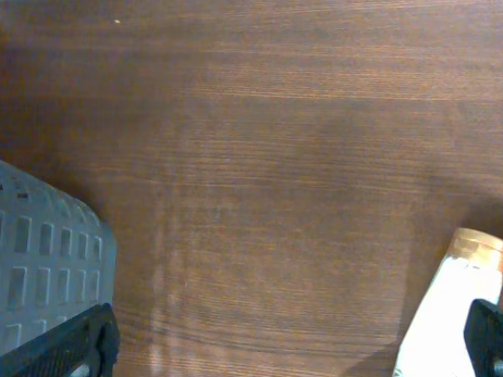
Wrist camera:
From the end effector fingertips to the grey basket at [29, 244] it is twenty-four centimetres.
